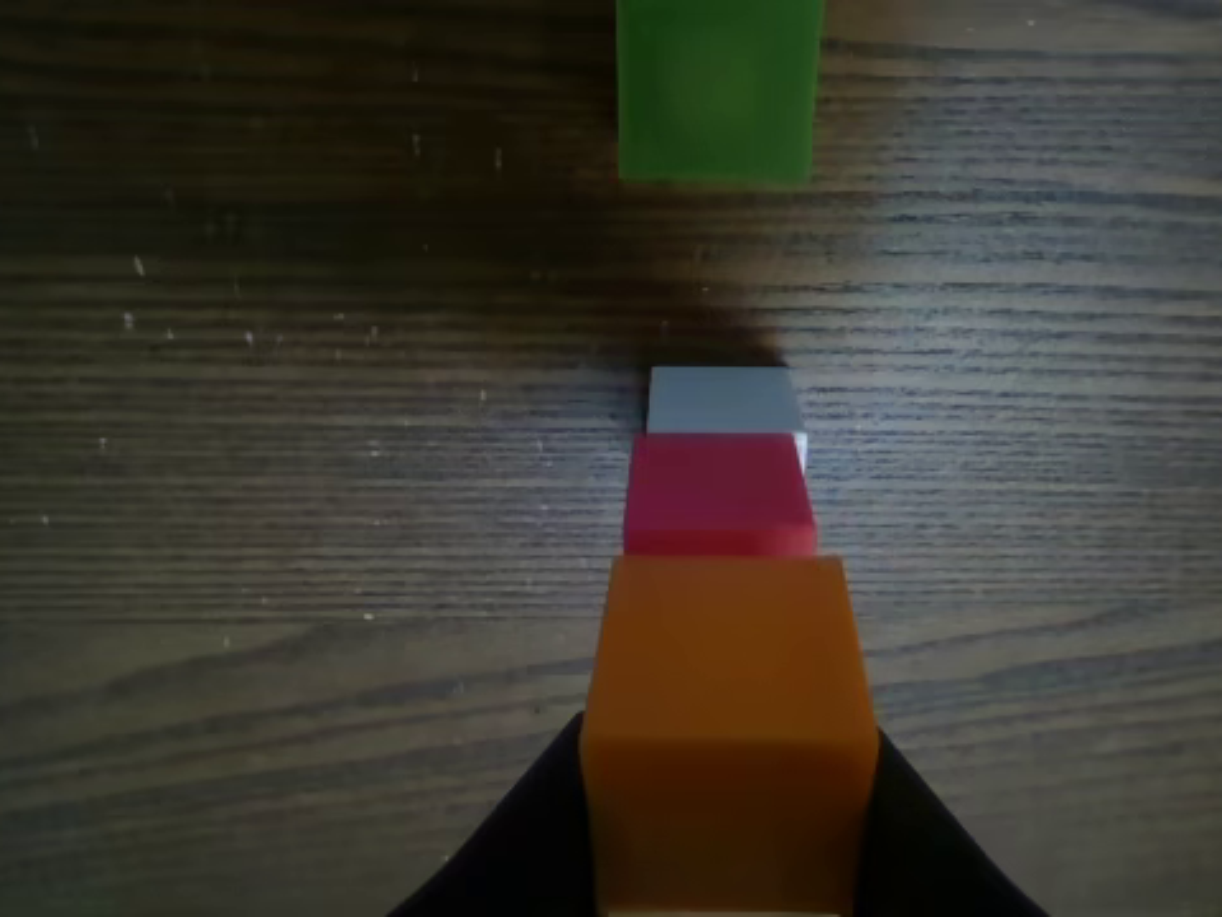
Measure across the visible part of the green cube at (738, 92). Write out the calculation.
Actual size ≈ 2.5 cm
Edge pixels: (619, 92), (815, 92)
Size in the image = 815 − 619 = 196 px
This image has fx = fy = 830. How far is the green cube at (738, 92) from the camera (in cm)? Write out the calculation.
Distance from the camera = focal length × actual size ÷ size in the image = 830 × 2.5 ÷ 196 = 10.6 cm
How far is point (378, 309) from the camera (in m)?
0.145
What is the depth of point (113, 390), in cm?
15.1
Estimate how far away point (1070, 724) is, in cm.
20.3
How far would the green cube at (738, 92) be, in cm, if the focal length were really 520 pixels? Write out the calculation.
Distance from the camera = focal length × actual size ÷ size in the image = 520 × 2.5 ÷ 196 = 6.6 cm
